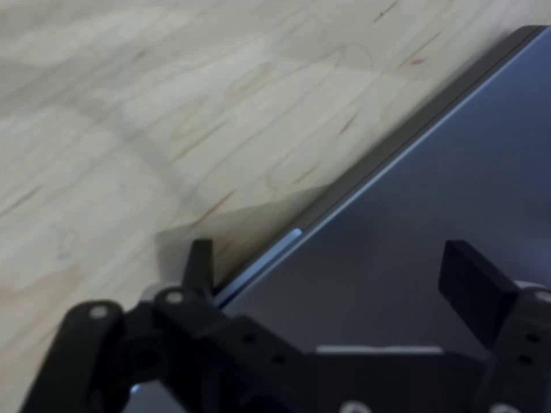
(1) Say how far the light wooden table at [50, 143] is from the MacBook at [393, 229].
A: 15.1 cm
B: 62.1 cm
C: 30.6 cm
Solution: A
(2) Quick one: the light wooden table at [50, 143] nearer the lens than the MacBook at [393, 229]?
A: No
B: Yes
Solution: B
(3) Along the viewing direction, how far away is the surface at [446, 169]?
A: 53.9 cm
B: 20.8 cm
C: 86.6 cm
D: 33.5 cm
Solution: B
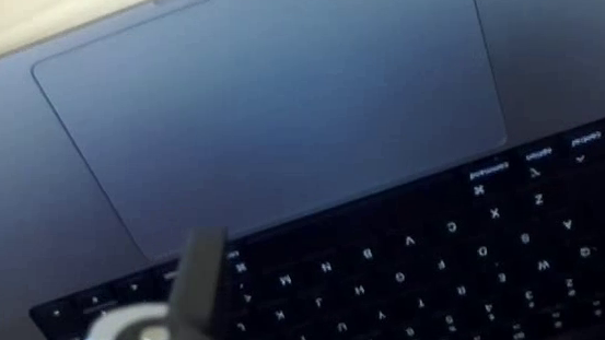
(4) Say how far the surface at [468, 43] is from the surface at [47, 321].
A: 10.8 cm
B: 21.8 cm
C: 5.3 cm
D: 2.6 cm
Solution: B
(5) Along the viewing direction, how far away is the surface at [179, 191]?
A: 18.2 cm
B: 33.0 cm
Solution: B
